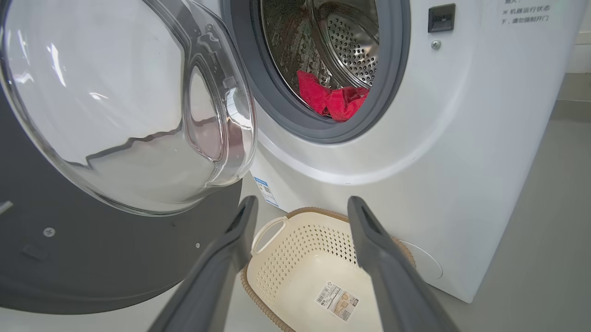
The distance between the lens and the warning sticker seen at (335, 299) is 46.2 cm.
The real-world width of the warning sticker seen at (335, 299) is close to 4.9 cm.
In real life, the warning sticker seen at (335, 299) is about 7.4 cm long.
